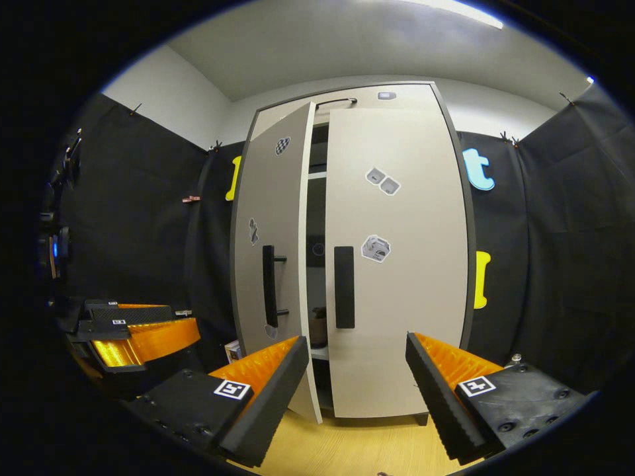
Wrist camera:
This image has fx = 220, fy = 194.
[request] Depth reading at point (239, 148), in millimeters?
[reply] 1190
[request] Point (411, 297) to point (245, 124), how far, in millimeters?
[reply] 1788
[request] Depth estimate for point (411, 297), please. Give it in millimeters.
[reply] 283
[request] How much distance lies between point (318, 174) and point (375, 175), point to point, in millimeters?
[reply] 197
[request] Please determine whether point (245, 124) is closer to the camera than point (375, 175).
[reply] nope
